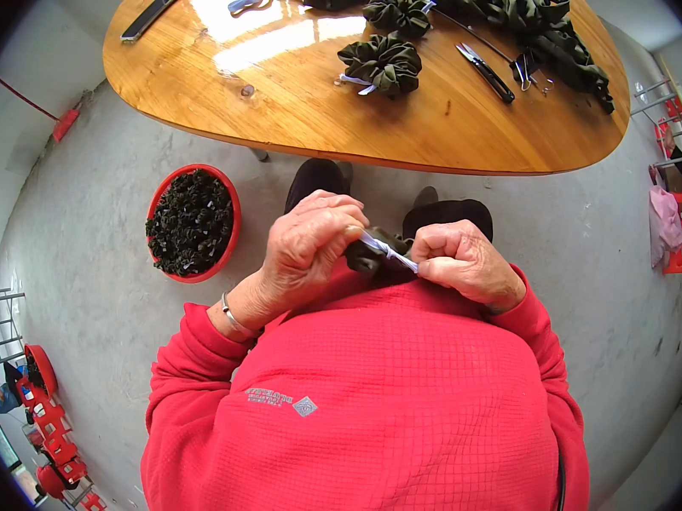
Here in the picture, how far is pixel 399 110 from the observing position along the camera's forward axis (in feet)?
0.78

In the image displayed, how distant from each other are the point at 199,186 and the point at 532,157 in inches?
37.34

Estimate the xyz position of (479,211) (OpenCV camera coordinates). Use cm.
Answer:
(31.4, -10.0, 53.5)

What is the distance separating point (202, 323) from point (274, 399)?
13.6 cm

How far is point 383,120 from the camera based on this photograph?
9.36 inches

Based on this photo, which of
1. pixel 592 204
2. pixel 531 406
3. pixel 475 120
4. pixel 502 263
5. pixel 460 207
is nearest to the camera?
pixel 531 406

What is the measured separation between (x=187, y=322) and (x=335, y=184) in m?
0.48

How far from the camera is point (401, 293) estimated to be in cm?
23.6

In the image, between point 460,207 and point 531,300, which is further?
point 460,207

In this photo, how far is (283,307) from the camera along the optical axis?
22.6cm

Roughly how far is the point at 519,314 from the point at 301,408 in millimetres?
208

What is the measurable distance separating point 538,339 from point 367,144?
0.28 meters

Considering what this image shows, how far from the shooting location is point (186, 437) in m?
0.12

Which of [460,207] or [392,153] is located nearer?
[392,153]

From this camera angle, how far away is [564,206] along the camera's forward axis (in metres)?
0.91

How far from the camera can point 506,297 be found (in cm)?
20.3

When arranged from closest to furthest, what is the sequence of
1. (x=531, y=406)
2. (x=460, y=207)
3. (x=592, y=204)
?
(x=531, y=406)
(x=460, y=207)
(x=592, y=204)

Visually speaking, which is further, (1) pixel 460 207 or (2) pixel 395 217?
(2) pixel 395 217

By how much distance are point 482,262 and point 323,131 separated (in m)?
0.19

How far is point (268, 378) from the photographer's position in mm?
171

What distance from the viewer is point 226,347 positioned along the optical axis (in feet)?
0.79

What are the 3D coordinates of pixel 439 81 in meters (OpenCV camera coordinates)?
(0.111, -0.198, 0.234)

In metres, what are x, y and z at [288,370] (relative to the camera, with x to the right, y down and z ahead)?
(-0.038, 0.081, 0.170)
